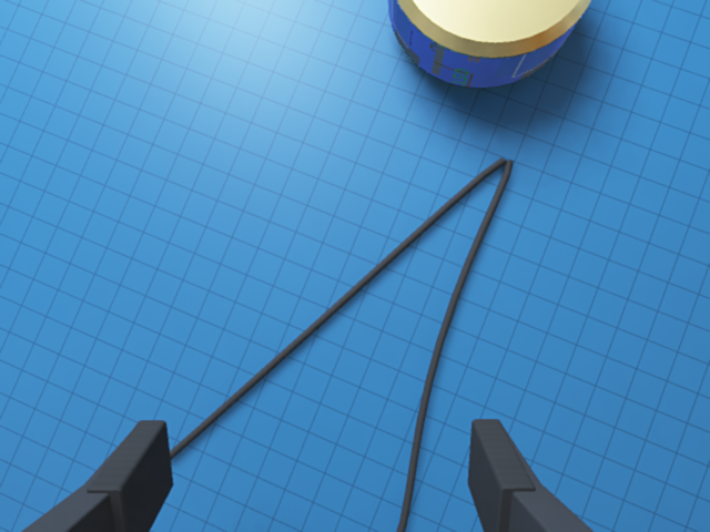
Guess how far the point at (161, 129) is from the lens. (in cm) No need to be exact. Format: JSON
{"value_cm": 23}
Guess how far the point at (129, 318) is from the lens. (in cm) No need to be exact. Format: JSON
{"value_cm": 22}
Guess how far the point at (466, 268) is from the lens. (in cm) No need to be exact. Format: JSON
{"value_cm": 21}
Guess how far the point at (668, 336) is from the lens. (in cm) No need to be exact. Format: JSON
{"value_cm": 21}
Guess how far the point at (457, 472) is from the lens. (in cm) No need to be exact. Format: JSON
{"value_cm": 21}
